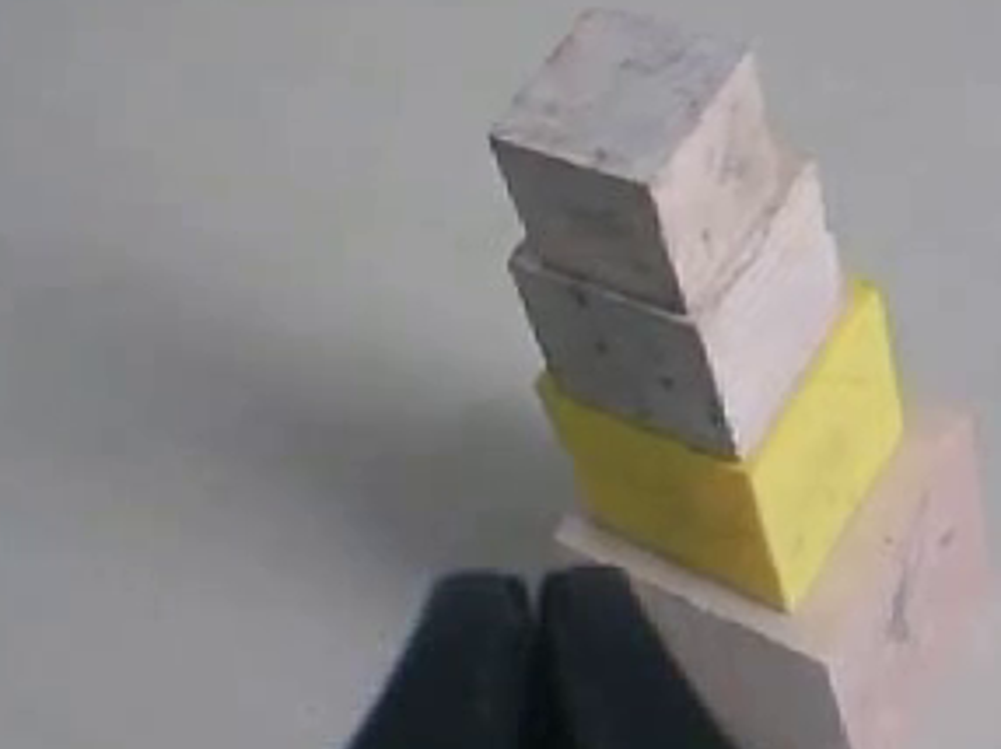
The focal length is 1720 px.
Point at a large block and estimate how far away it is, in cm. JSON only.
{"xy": [754, 523], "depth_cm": 38.7}
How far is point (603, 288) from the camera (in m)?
0.35
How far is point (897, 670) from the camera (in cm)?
44.7
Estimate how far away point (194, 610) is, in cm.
56.5
